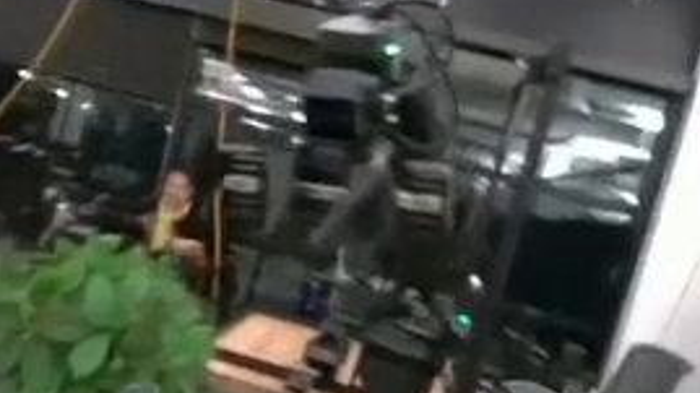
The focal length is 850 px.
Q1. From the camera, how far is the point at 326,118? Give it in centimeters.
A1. ~63.3 cm

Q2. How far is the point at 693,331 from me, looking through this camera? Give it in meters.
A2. ~5.159 m

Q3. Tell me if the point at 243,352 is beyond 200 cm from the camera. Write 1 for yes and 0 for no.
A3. 1

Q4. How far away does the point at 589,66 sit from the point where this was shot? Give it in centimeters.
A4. ~552.2 cm

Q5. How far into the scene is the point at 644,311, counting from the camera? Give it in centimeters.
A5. ~519.6 cm

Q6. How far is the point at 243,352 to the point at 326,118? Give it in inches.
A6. ~97.1 in

